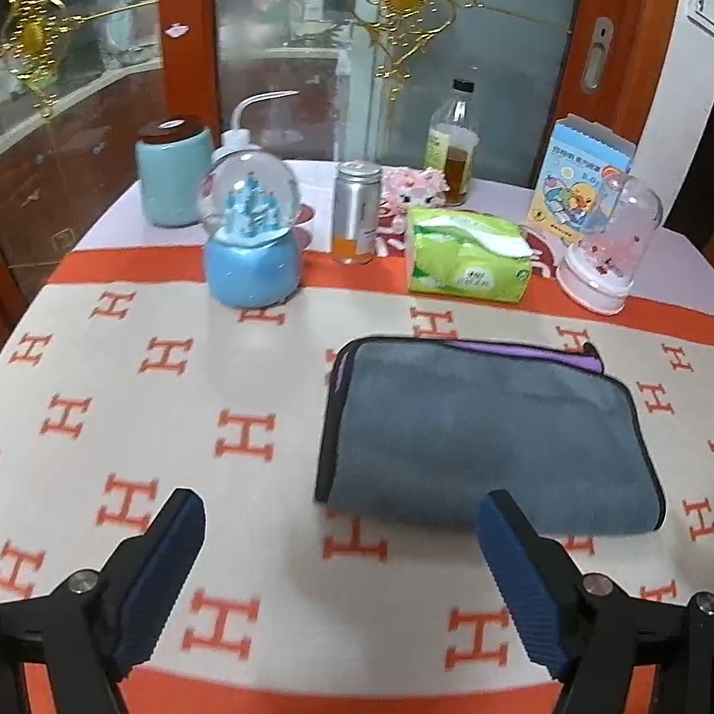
Input: If the blue snow globe and the green tissue pack were both pushed leftward across the camera's view, which of the blue snow globe or the green tissue pack would be in the lead?
Output: the blue snow globe
Input: If the green tissue pack were pulled directly toward the blue snow globe, would it move to the right or left in the image?
Output: left
